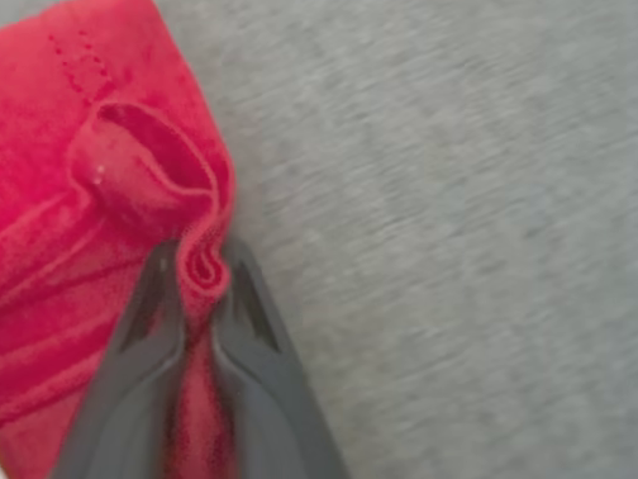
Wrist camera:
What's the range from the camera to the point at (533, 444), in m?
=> Around 0.097 m.
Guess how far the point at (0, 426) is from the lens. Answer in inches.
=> Around 3.3 in.
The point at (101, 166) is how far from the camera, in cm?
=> Around 9.4 cm.
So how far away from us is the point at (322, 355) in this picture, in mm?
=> Around 97 mm.
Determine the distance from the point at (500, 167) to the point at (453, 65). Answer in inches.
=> Around 0.9 in.
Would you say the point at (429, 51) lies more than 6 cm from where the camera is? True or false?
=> True.
